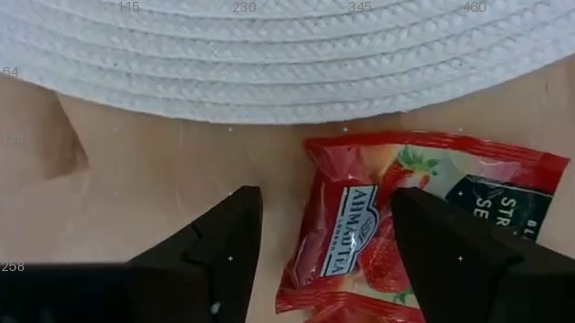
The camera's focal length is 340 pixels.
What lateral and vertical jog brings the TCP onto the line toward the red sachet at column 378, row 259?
1.4 cm to the right; 1.2 cm down
